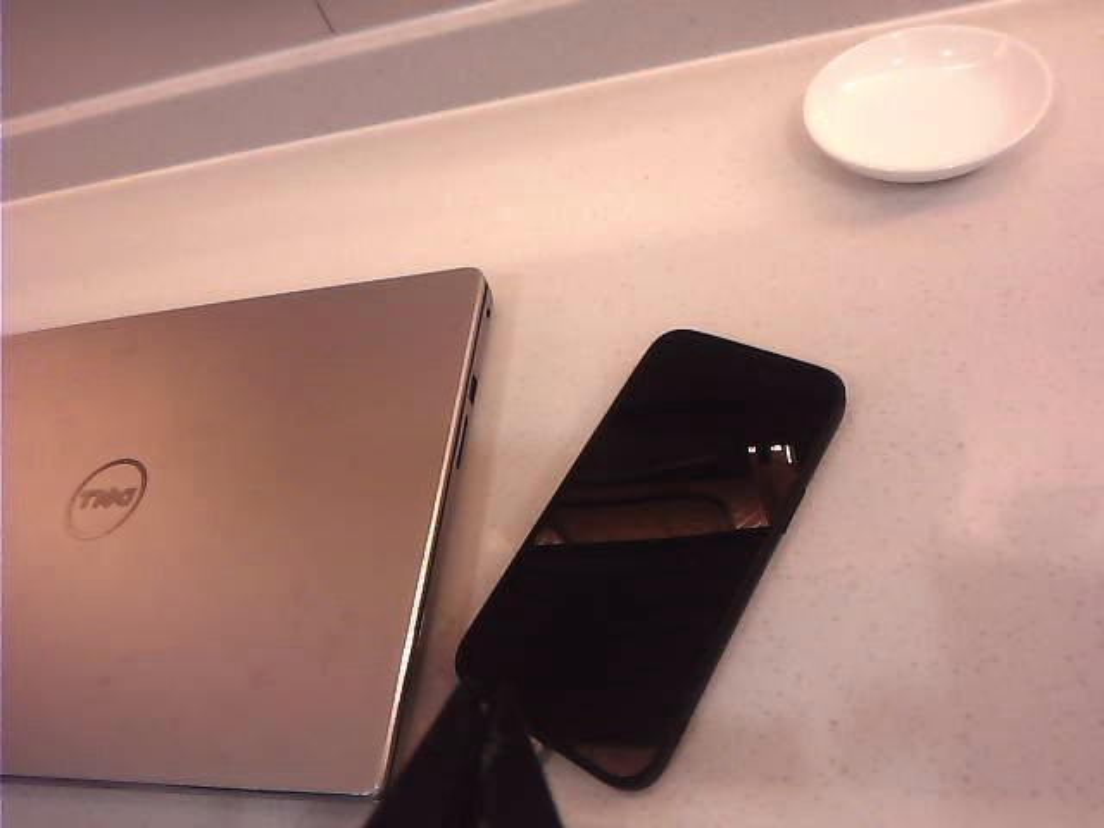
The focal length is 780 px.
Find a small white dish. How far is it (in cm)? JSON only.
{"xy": [918, 104], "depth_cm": 36.8}
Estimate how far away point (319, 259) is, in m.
0.44
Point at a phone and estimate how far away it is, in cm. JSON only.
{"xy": [608, 621], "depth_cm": 26.4}
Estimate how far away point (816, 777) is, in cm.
22.9
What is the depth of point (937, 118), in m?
0.36
